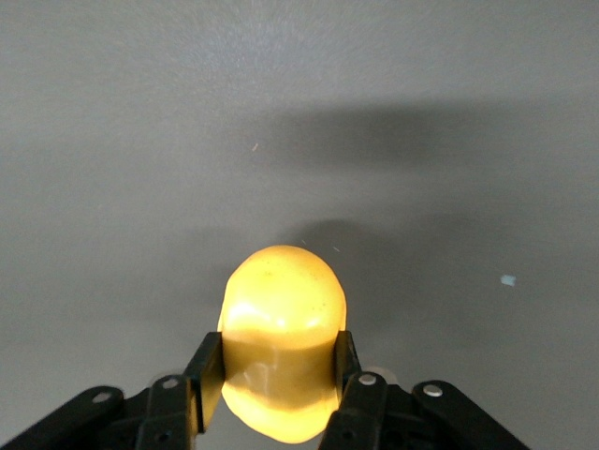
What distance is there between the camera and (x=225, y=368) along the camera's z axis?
0.155m

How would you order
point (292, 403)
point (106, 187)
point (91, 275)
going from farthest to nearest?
point (91, 275)
point (106, 187)
point (292, 403)

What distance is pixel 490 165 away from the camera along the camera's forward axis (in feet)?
0.622

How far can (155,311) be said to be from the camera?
23.8 cm

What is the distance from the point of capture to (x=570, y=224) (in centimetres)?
19.9

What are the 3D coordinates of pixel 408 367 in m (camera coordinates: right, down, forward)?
(0.071, 0.092, 0.242)

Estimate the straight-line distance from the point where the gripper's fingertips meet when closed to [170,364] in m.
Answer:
0.126

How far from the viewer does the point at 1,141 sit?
200mm

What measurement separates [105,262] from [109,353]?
74 millimetres

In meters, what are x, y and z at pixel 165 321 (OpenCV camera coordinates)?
(-0.091, 0.061, 0.240)

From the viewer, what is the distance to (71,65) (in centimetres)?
18.4

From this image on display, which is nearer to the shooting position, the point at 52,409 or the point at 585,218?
the point at 585,218

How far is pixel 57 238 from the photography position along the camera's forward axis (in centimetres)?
22.1

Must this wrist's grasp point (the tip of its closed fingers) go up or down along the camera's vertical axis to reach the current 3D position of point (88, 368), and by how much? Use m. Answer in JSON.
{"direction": "down", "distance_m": 0.039}

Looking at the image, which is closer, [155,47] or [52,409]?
[155,47]

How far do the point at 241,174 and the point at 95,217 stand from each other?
0.305 ft

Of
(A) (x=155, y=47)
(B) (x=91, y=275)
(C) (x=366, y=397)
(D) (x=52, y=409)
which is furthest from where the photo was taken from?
(D) (x=52, y=409)

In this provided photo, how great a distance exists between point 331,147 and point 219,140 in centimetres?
6.0

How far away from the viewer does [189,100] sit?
0.187m

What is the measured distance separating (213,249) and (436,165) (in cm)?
13.5

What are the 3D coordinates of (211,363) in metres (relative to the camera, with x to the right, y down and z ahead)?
(-0.034, 0.050, 0.136)

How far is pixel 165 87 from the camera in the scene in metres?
0.185

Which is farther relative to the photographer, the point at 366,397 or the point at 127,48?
the point at 127,48

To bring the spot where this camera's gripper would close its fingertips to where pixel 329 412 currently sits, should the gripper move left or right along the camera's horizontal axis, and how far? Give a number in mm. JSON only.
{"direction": "right", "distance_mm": 22}

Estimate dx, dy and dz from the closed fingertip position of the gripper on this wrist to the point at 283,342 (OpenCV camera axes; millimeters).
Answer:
(3, -18, -24)

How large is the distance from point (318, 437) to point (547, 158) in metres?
0.240

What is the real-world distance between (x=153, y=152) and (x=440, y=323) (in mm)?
199
